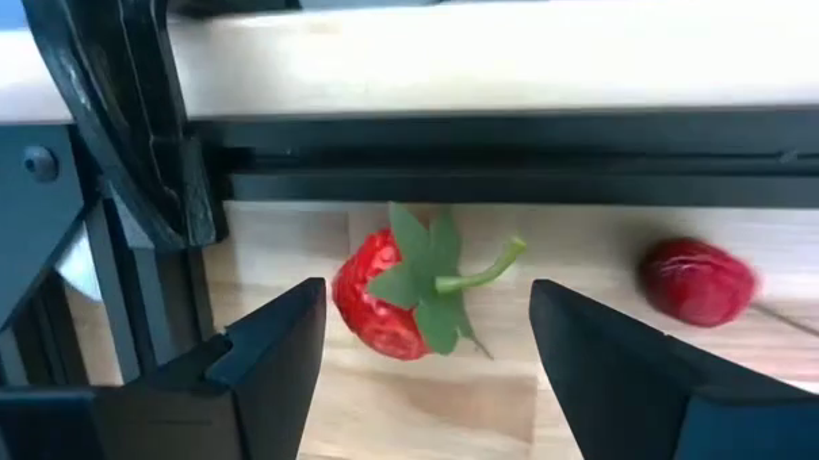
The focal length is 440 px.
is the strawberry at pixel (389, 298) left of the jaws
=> Yes
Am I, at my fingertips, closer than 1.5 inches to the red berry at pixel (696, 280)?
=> No
